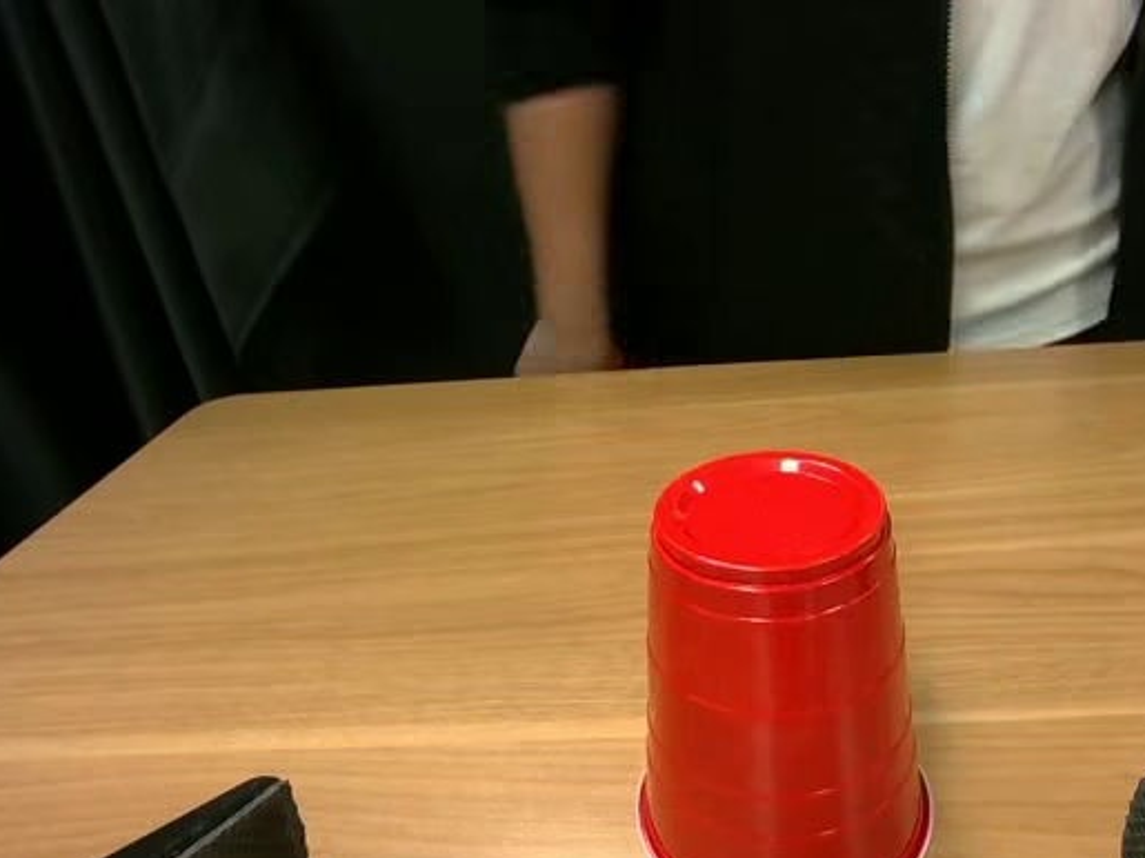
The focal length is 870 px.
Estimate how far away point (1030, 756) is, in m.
0.29
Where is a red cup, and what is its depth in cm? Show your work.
Position in the image: (783, 799)
Endpoints: (650, 690), (908, 690)
Apparent size = 908 − 650 = 258 px
Actual size ≈ 7.1 cm
Distance = focal length × actual size ÷ apparent size = 870 × 7.1 ÷ 258 = 23.9 cm
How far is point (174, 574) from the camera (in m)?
0.43
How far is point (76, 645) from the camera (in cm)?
38.6
